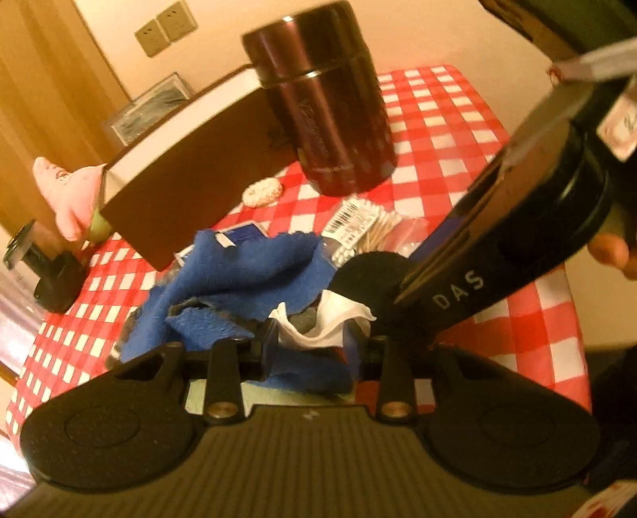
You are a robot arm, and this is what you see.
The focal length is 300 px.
Pixel (415, 104) nearer to the lens than pixel (519, 108)? Yes or no? Yes.
In terms of depth, which comes first from the camera: pixel (508, 434) or pixel (64, 254)? Pixel (508, 434).
Between pixel (73, 232) and pixel (367, 210), which is nearer the lens? Pixel (367, 210).
How far away does pixel (421, 108) sit from the point where this was shot, in cm? About 38.3 cm.
Estimate the distance that separates pixel (508, 434) and pixel (64, 254). Use cm. About 61.7 cm.
